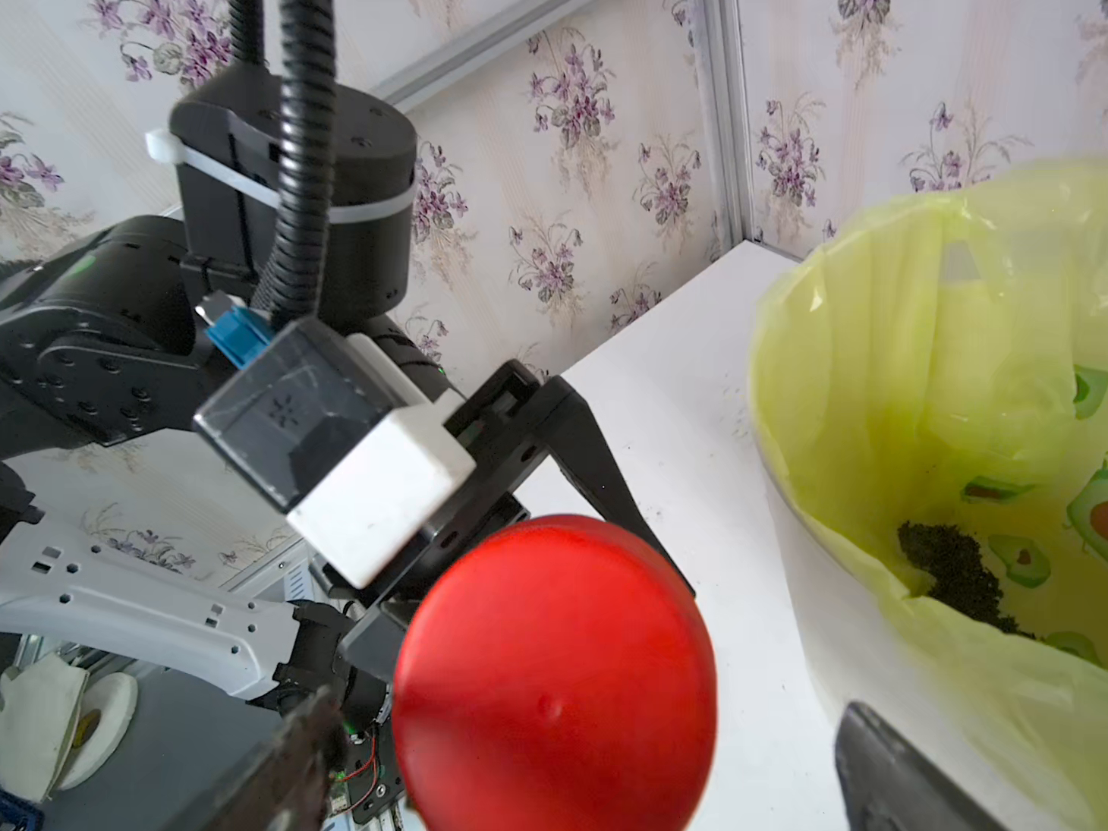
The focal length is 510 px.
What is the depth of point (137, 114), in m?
0.468
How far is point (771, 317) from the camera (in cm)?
26.5
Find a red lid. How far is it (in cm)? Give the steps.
Location: (555, 665)
Edges: (393, 707), (716, 707)
Apparent span = 716 − 393 = 323 px
Physical span ≈ 6.1 cm
Distance from the camera = focal length × physical span / apparent span = 510 × 6.1 / 323 = 9.6 cm
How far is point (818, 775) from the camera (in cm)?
38.8
